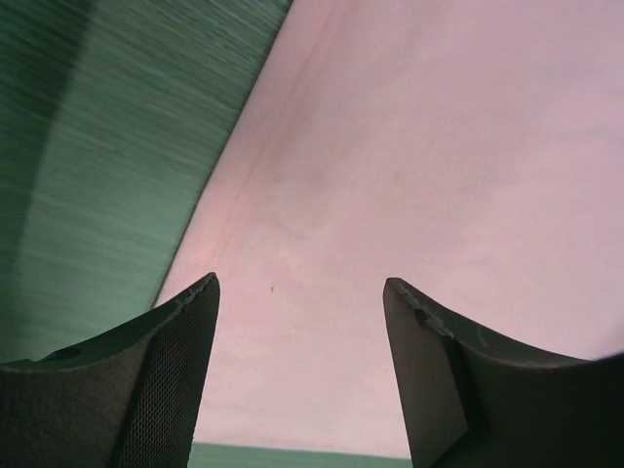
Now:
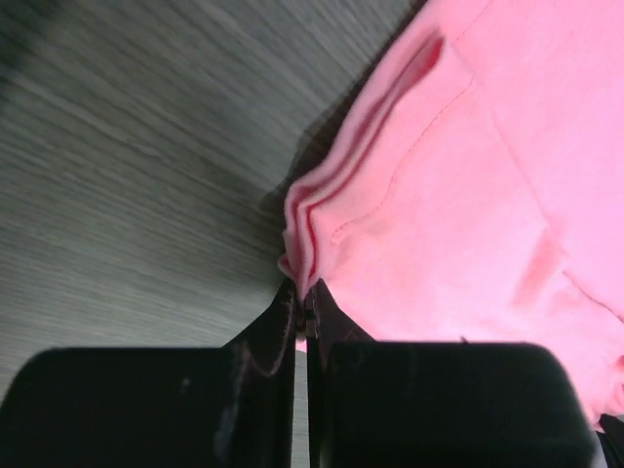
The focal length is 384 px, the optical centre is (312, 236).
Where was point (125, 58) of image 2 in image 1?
[104, 103]
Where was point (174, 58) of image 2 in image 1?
[130, 98]
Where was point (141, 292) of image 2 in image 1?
[142, 247]
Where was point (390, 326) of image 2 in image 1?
[344, 275]
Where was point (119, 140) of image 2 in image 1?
[110, 150]
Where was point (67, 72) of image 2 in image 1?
[76, 116]
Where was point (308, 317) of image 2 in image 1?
on the gripper
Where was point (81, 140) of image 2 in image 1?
[89, 152]
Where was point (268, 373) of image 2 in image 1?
on the gripper
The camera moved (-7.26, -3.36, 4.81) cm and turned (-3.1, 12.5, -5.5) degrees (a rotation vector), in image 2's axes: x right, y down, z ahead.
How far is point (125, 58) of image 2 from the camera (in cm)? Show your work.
In image 1: (104, 103)
Lens distortion: small
With the camera's turn undone = (104, 103) rotated by (3.1, -12.5, 5.5) degrees = (-10, 28)
Shift in x = -10 - 125 = -135 px
Pixels from centre = -10 - 312 = -322 px
Depth = (focal length * move right - pixels from centre * move ahead) / shift = (384 * (-7.26) - (-322) * 4.81) / (-135) = (-2787.84 - (-1548.82)) / (-135) = -1239.02 / (-135) = 9.2 cm
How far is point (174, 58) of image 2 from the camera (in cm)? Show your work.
In image 1: (130, 98)
Lens distortion: small
With the camera's turn undone = (130, 98) rotated by (3.1, -12.5, 5.5) degrees = (26, 28)
Shift in x = 26 - 174 = -148 px
Pixels from centre = 26 - 312 = -286 px
Depth = (focal length * move right - pixels from centre * move ahead) / shift = (384 * (-7.26) - (-286) * 4.81) / (-148) = (-2787.84 - (-1375.66)) / (-148) = -1412.18 / (-148) = 9.5 cm
